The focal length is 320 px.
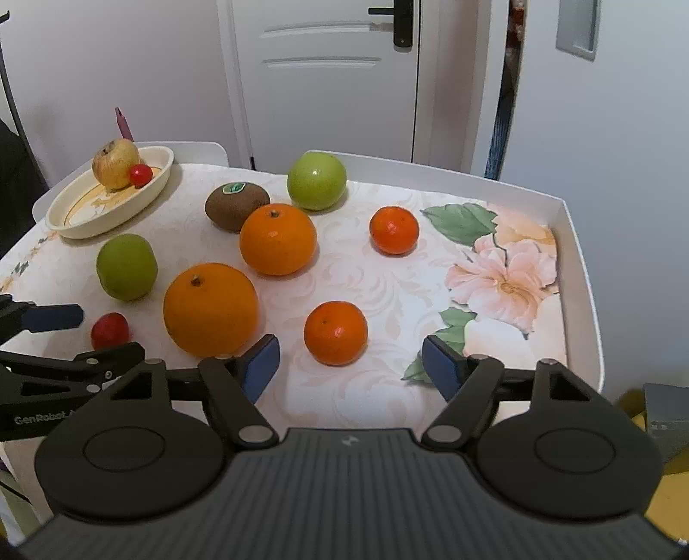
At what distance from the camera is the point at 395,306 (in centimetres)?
21.8

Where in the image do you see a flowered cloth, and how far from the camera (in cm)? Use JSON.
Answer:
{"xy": [501, 275], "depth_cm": 23.5}

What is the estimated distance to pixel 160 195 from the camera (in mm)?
345

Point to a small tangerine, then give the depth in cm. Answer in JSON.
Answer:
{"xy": [335, 333], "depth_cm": 17.0}

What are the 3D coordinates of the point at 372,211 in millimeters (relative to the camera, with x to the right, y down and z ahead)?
(23, -50, 299)

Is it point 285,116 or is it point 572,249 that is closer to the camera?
point 572,249

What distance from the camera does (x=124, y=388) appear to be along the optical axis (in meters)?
0.068

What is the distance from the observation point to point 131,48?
690 mm

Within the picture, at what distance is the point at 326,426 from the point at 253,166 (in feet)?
5.008

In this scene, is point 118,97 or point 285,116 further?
point 285,116

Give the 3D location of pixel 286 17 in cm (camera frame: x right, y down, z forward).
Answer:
(-23.6, -93.9, 94.1)

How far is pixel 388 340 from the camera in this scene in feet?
0.647

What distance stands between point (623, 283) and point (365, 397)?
0.442 meters

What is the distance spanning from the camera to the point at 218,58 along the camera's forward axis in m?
1.083

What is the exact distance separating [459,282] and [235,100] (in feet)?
4.578

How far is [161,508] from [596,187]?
0.433 meters

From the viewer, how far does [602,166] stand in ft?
0.888

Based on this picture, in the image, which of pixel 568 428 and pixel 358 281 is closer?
pixel 568 428

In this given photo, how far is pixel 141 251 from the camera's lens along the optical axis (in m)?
0.209
